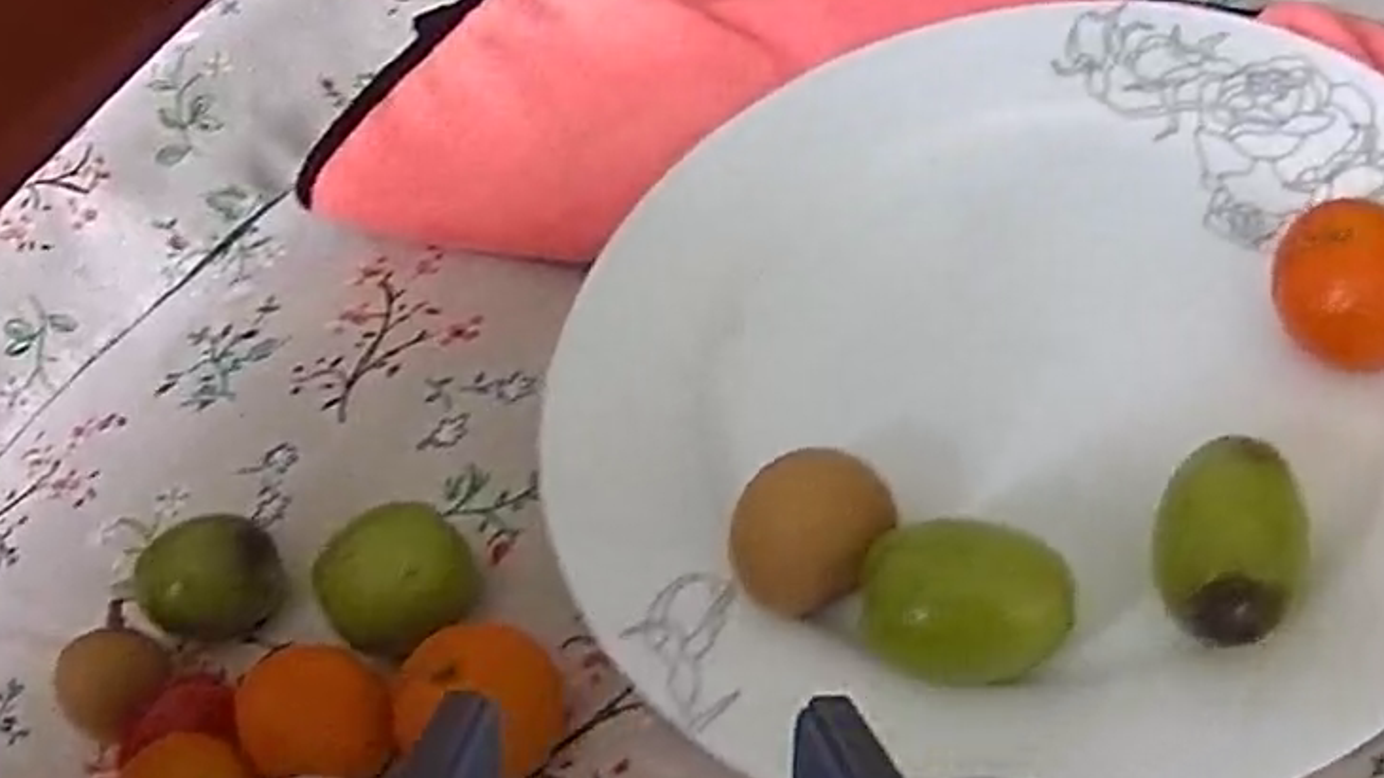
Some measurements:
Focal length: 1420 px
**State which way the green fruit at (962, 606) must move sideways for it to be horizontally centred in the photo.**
Left

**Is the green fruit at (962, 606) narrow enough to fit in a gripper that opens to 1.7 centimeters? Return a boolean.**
False

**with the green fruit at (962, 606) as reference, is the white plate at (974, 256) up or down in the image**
Up

